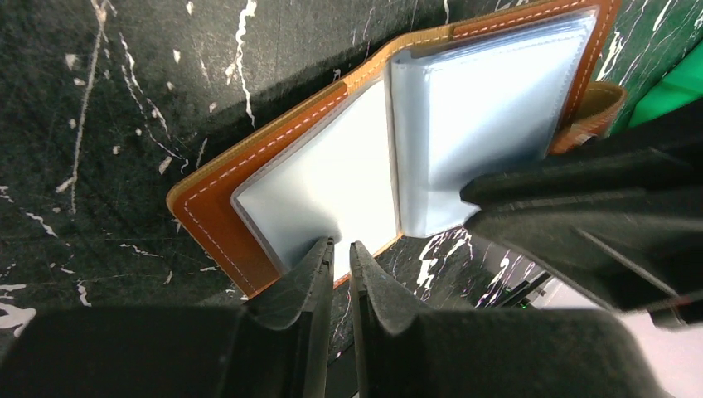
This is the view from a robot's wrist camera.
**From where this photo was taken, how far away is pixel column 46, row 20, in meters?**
0.064 meters

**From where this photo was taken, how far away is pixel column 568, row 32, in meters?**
0.116 meters

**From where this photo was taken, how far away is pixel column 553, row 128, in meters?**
0.150 meters

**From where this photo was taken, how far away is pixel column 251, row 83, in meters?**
0.094 meters

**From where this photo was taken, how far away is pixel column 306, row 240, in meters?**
0.134 meters

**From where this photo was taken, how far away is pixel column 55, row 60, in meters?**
0.067 meters

